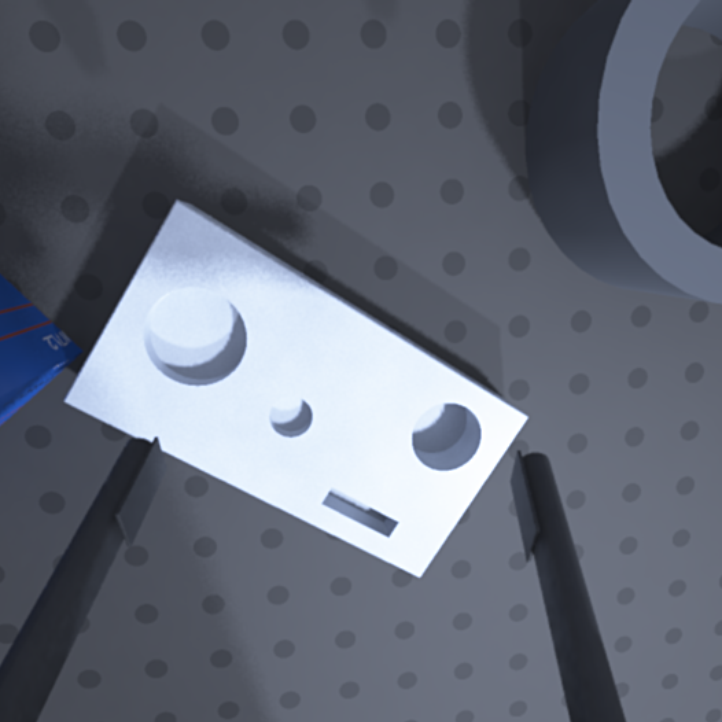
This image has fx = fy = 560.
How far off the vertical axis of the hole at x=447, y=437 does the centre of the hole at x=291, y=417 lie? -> ~5.2 cm.
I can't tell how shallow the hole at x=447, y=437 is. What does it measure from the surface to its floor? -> ~1.7 cm.
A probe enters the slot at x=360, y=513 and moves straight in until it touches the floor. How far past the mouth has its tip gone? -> ~1.1 cm.
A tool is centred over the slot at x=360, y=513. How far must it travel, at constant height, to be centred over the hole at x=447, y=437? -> ~3.9 cm.
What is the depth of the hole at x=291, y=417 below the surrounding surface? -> ~0.6 cm.
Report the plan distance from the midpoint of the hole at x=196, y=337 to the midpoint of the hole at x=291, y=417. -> ~3.8 cm.
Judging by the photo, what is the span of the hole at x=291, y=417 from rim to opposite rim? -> ~1.4 cm.
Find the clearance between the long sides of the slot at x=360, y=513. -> ~0.7 cm.
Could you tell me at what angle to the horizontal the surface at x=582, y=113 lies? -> ~90°.
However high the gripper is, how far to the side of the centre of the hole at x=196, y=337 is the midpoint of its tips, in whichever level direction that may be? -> ~4.2 cm.
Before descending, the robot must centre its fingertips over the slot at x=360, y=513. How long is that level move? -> ~4.5 cm.
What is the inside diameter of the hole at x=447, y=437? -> ~2.5 cm.
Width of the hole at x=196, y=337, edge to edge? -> ~3.0 cm.
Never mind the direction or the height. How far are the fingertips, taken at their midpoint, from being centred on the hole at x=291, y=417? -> ~1.3 cm.
